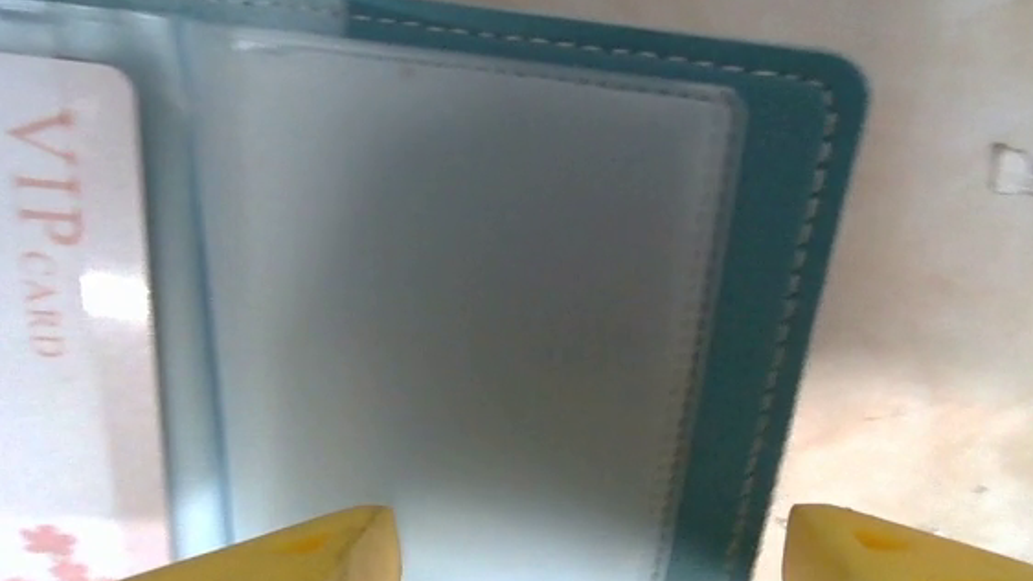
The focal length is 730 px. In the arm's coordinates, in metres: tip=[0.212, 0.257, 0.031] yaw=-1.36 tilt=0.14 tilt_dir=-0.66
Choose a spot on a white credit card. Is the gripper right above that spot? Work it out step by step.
White credit card: pixel (79, 392)
Spot straight below the gripper: (580, 468)
Error right in the image ≈ -0.064 m
Error up in the image ≈ 0.019 m
Image right, in the arm's axes = (cos(yaw), sin(yaw)) = (cos(-1.36), sin(-1.36)) = (0.209, -0.978)
Image up, in the arm's axes = (-sin(yaw), cos(yaw)) = (0.978, 0.209)
Move = error right × image right + error up × image up = -0.064 × (0.209, -0.978) + 0.019 × (0.978, 0.209) = (0.005, 0.067) m
Target = tip + move = (0.212, 0.257) + (0.005, 0.067) = (0.217, 0.324) m
Distance to move = √(0.005² + 0.067²) = 0.067 m
Lined up (within 0.02 m)? 0.067 ≥ 0.02, so no
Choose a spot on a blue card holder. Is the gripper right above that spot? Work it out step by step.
Blue card holder: pixel (488, 263)
Spot straight below the gripper: (580, 468)
Error right in the image ≈ -0.012 m
Error up in the image ≈ 0.032 m
Image right, in the arm's axes = (cos(yaw), sin(yaw)) = (cos(-1.36), sin(-1.36)) = (0.209, -0.978)
Image up, in the arm's axes = (-sin(yaw), cos(yaw)) = (0.978, 0.209)
Move = error right × image right + error up × image up = -0.012 × (0.209, -0.978) + 0.032 × (0.978, 0.209) = (0.029, 0.018) m
Target = tip + move = (0.212, 0.257) + (0.029, 0.018) = (0.241, 0.275) m
Distance to move = √(0.029² + 0.018²) = 0.034 m
Lined up (within 0.02 m)? 0.034 ≥ 0.02, so no
